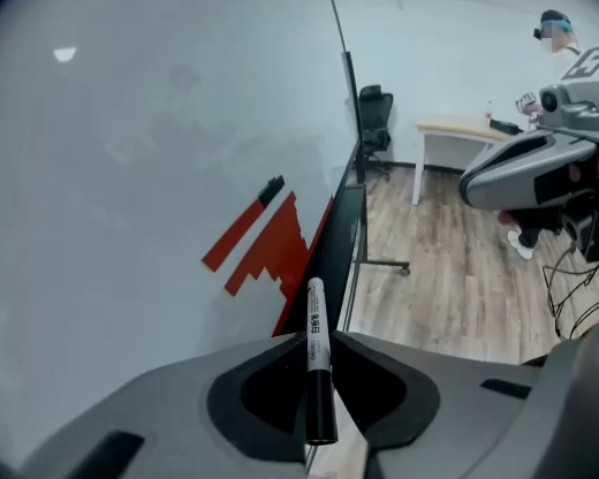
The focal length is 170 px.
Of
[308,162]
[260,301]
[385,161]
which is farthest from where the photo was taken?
[385,161]

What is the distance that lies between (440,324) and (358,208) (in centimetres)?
100.8

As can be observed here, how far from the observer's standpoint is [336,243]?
0.756ft

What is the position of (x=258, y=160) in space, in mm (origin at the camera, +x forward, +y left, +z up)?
(120, 30, 57)

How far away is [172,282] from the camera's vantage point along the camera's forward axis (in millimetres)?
70

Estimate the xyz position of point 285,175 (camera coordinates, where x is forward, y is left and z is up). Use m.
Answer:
(0.154, 0.013, 0.058)

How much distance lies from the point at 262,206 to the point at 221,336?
9.2 centimetres

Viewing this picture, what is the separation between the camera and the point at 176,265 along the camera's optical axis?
0.072m

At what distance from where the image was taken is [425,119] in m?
1.205

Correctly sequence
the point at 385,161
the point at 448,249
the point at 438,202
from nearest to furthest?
the point at 448,249 → the point at 438,202 → the point at 385,161

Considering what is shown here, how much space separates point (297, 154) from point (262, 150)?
0.201 feet

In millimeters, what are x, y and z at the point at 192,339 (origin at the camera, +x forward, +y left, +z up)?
(76, 56, -51)

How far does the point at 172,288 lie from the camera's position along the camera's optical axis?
69mm

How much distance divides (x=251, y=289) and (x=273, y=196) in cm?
7.5

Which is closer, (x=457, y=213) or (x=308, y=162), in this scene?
(x=308, y=162)

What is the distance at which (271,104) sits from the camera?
0.411ft

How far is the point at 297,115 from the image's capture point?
16.7 cm

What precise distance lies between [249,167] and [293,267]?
10.3 cm

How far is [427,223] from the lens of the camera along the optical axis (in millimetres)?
1312

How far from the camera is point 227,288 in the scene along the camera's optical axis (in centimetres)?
10.0

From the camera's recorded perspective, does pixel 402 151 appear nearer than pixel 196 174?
No

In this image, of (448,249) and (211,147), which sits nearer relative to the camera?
(211,147)

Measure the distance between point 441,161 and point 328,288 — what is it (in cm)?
269.0
